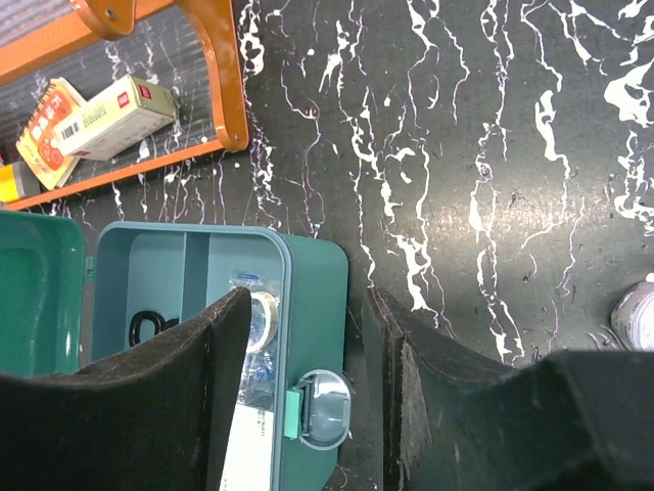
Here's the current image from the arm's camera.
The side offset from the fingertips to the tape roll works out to 3 cm left.
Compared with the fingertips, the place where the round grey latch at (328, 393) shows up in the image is lower.
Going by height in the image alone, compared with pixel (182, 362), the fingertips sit higher.
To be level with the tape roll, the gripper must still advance 5 cm.
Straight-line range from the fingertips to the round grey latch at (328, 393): 12 cm.
